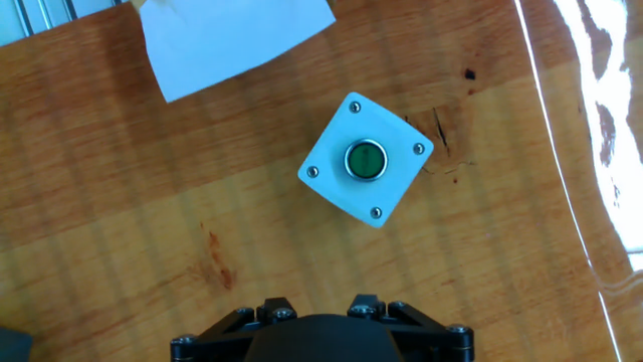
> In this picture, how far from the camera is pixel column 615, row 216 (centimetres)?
38.4 cm
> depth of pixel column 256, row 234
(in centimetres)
39.0 cm
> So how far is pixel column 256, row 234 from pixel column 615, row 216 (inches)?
12.0 in
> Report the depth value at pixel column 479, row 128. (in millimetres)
380 mm
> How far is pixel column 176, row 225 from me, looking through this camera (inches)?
15.4 in
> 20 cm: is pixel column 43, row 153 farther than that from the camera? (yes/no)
yes
